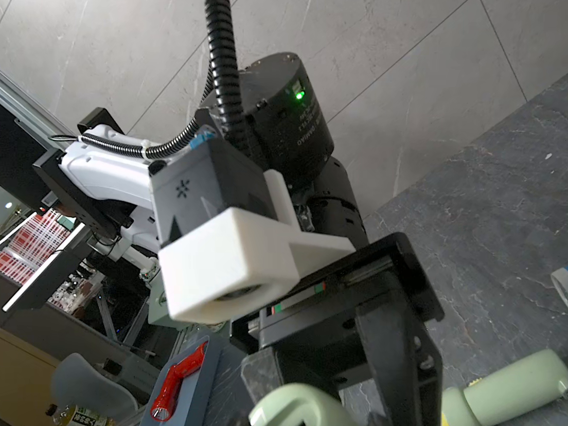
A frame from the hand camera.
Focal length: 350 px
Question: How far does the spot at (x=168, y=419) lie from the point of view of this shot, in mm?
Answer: Around 725 mm.

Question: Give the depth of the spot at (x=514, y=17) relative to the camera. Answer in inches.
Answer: Around 22.4 in.

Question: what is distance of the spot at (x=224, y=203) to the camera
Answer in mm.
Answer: Around 99 mm.

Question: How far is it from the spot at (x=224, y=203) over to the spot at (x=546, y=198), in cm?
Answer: Around 47.2 cm.

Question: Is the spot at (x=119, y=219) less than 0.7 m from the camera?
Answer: Yes.

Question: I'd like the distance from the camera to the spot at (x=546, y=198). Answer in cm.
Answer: Around 41.4 cm.

